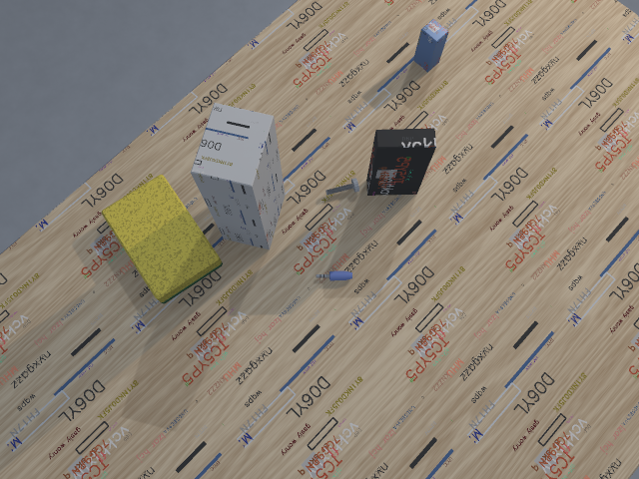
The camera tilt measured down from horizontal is 73°.
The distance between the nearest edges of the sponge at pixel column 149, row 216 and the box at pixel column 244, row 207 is 15 mm.
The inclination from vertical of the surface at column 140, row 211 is 90°.
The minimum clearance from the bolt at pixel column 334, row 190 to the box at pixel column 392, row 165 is 9 mm.
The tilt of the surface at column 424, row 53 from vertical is 0°.
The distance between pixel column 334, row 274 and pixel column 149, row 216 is 195 mm.
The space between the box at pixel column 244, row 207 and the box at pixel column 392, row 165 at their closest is 87 mm.
